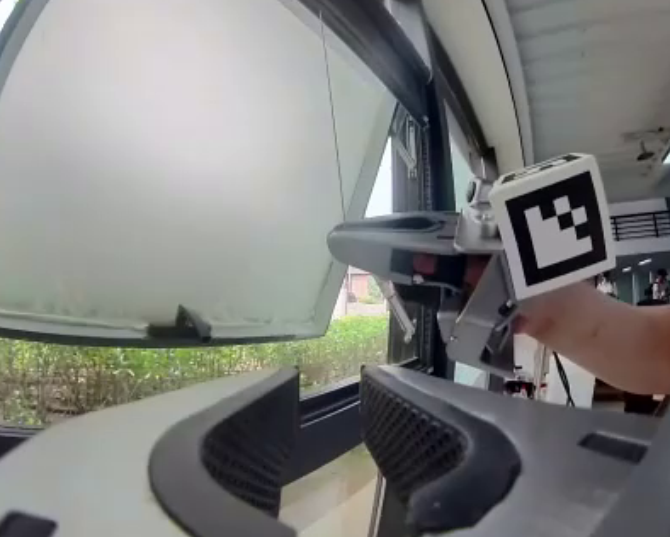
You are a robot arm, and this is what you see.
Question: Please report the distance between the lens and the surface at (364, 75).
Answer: 58.7 centimetres

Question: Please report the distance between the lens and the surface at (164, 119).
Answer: 33.6 centimetres

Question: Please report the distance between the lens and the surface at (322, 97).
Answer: 53.0 centimetres

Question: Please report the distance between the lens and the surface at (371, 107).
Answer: 64.8 centimetres

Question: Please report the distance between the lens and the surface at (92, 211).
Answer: 30.5 centimetres

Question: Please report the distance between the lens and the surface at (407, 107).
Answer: 61.9 centimetres

